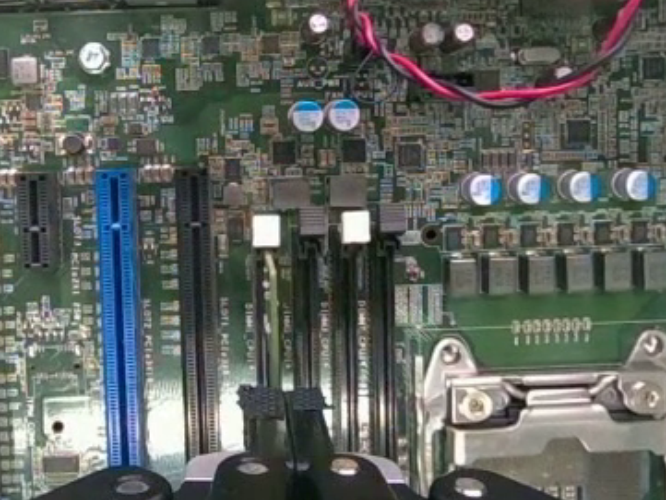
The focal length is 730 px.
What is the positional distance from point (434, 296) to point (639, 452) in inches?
2.80

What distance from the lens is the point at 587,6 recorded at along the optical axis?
184mm

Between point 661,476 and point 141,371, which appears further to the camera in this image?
point 661,476

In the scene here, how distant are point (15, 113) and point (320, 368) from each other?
10.6 centimetres

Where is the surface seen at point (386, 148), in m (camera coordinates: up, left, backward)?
(0.027, -0.014, -0.197)

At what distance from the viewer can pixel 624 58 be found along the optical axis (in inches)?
7.94

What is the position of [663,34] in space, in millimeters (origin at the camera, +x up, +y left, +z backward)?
(59, -89, -202)

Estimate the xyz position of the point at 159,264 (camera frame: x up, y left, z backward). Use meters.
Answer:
(-0.004, 0.047, -0.193)

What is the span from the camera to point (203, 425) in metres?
0.199

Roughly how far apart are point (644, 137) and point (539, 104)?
1.20 inches

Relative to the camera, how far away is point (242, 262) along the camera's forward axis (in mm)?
196

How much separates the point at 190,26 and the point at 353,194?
0.062 m

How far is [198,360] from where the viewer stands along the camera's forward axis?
196 mm

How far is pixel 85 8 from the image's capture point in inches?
7.10

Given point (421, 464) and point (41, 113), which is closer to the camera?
point (41, 113)

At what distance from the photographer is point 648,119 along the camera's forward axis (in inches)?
8.06

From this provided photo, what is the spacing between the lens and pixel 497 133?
0.656ft

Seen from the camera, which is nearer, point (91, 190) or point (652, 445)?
point (91, 190)

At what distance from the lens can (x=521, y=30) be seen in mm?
197

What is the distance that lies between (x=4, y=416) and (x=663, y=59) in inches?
8.01

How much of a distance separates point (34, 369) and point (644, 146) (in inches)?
6.97
